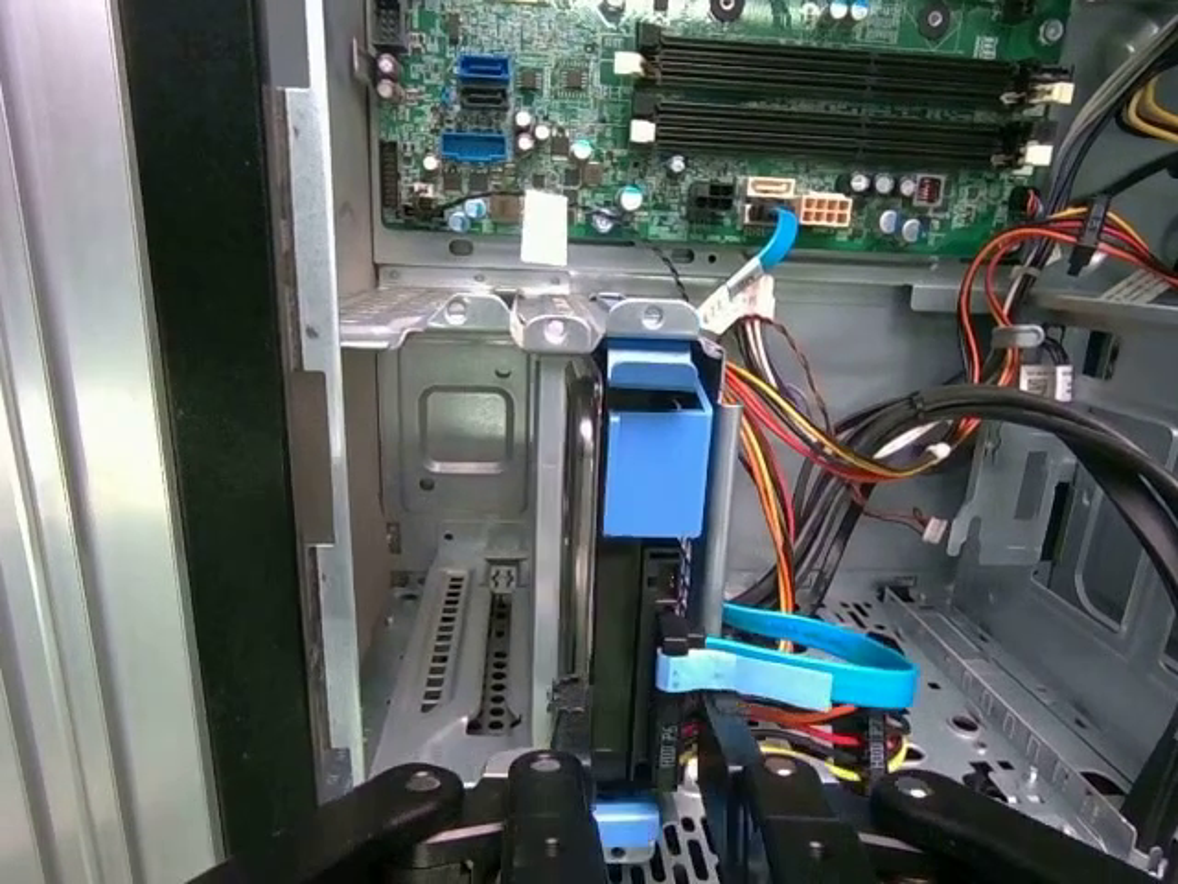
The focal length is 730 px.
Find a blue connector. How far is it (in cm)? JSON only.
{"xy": [461, 146], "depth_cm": 25.6}
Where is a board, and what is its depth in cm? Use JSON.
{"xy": [562, 45], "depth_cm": 25.1}
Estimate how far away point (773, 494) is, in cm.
24.2
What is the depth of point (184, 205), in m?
0.111
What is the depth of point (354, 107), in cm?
23.4
